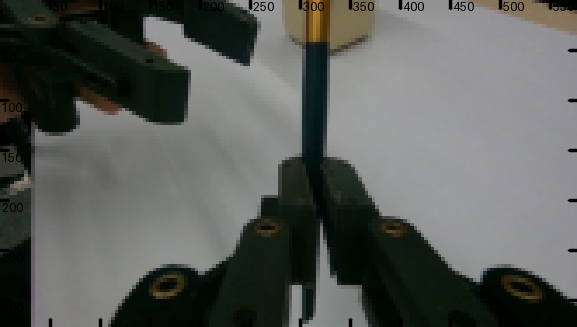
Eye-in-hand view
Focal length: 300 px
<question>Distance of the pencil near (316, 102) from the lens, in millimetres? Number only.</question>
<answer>79</answer>
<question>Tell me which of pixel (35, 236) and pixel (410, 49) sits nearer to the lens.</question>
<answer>pixel (35, 236)</answer>
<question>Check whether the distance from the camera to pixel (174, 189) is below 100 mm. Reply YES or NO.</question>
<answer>NO</answer>
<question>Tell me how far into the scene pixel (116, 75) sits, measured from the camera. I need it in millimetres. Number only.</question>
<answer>91</answer>
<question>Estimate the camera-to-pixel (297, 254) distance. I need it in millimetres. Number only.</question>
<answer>75</answer>
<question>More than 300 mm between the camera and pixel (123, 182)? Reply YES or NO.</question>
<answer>NO</answer>
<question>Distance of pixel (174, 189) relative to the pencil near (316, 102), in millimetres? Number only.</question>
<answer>167</answer>
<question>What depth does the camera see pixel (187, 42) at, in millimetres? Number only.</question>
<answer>368</answer>
